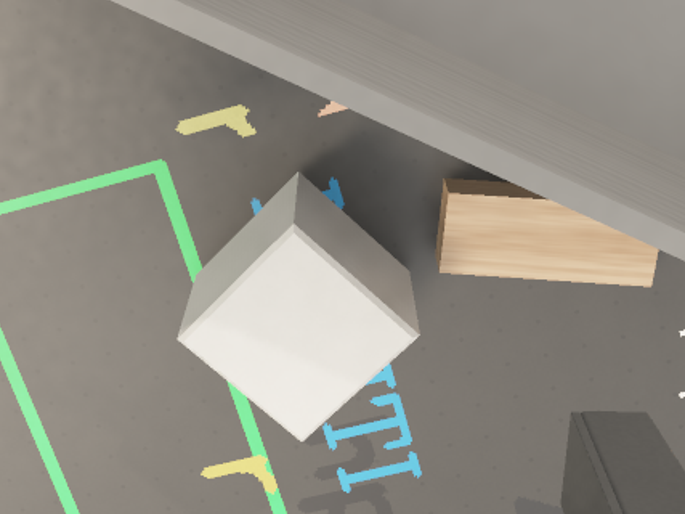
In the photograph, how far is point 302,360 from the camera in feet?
0.703

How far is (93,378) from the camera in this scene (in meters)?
0.254

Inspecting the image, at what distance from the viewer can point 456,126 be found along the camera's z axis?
160mm

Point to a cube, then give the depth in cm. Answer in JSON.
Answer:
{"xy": [300, 309], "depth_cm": 21.0}

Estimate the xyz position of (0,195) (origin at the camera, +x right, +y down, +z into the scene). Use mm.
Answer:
(-76, -14, 236)

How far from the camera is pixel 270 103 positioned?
0.229 m

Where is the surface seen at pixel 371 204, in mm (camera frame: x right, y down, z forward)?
(6, -11, 238)

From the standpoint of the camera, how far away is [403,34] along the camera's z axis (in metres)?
0.215

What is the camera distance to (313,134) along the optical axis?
232mm

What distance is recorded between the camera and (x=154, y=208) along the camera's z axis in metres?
0.238

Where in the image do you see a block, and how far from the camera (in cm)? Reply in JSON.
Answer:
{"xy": [533, 238], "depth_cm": 23.1}

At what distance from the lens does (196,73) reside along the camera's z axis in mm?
226
